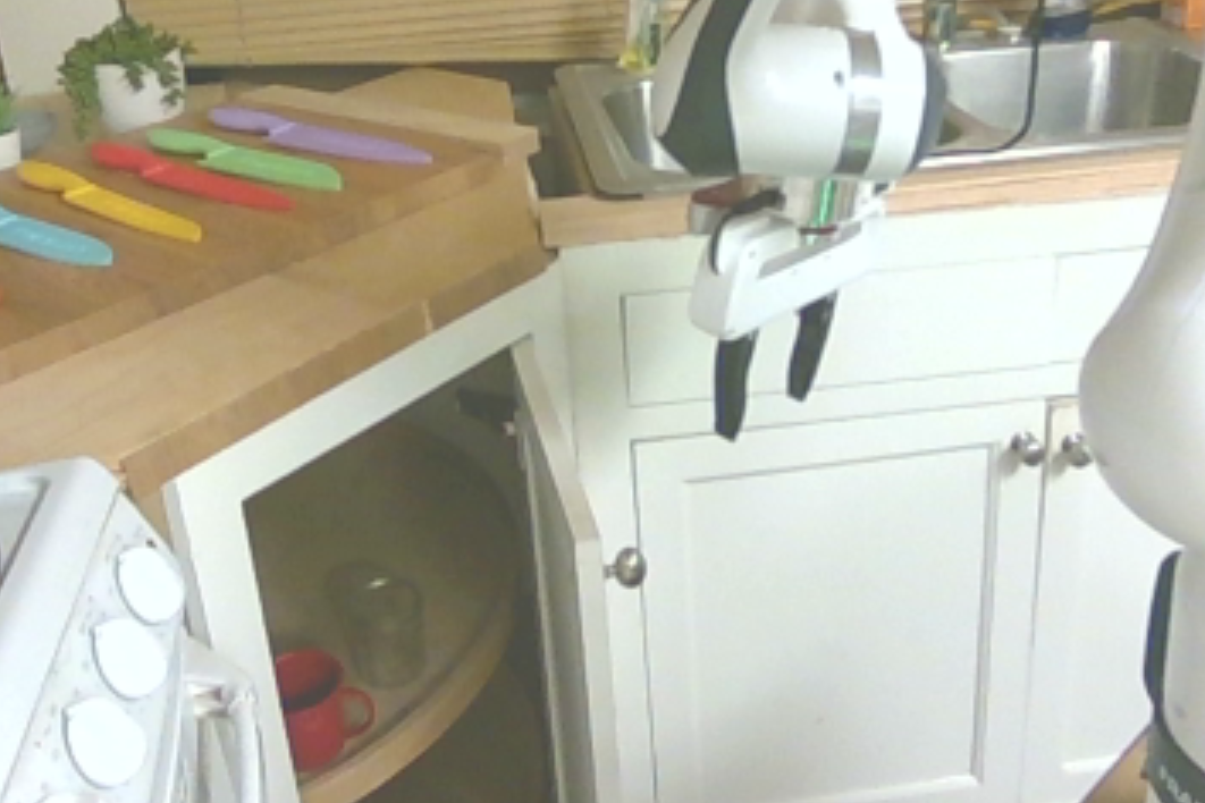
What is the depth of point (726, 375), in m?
0.975
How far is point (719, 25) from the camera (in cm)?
76.0
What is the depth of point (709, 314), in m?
0.914
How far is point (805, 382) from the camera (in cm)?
104.8
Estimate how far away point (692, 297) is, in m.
0.922
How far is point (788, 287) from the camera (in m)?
0.958
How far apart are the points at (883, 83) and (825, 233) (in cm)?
17.0
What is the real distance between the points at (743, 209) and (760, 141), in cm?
10.7
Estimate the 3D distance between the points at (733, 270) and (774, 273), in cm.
5.1
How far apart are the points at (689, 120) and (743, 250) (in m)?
0.135
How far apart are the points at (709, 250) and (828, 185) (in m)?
0.095
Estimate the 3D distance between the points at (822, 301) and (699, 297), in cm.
14.5
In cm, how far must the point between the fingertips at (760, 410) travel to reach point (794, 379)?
4.3
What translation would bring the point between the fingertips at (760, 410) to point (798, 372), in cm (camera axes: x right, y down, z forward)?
3.2, -2.7, 1.9
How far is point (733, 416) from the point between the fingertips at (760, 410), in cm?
5.2
